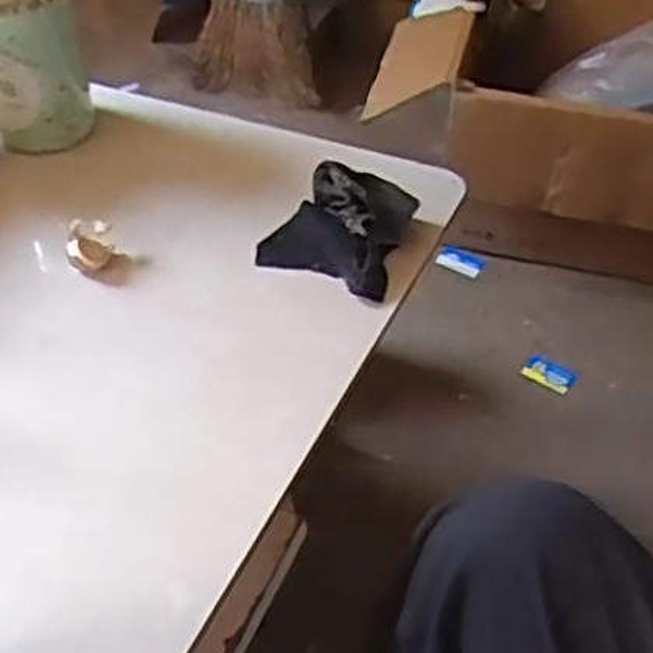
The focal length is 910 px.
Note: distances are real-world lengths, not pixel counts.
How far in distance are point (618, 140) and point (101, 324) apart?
0.796 meters

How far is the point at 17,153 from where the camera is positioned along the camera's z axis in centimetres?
89.7

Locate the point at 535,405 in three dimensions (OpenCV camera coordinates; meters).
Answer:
(0.288, 0.114, 1.277)

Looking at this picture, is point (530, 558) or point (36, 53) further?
point (36, 53)

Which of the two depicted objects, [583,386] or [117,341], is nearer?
[117,341]

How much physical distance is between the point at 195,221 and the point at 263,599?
0.400 meters

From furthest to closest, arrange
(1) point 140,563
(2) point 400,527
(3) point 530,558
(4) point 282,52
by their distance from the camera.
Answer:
1. (4) point 282,52
2. (2) point 400,527
3. (1) point 140,563
4. (3) point 530,558

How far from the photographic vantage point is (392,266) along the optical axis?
77.0cm

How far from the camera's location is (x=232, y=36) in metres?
1.929

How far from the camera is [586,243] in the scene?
4.572ft

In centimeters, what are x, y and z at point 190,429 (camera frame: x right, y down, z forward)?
(-10.1, 7.7, 65.8)

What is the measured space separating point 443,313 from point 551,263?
21.6cm

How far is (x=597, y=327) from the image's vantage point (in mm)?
1354

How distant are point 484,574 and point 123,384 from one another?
0.307m

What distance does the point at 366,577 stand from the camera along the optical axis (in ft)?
3.563

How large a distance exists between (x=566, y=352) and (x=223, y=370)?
2.453ft

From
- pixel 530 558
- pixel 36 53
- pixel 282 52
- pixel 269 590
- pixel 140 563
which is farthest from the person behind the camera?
pixel 282 52

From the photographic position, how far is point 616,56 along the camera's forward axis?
4.706ft

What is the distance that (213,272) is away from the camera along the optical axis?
776 millimetres

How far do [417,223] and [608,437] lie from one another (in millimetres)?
599

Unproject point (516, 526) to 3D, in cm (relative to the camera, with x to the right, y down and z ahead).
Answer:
(10.8, 11.5, 51.6)

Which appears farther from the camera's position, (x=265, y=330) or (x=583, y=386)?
(x=583, y=386)

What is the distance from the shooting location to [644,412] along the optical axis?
1.267m
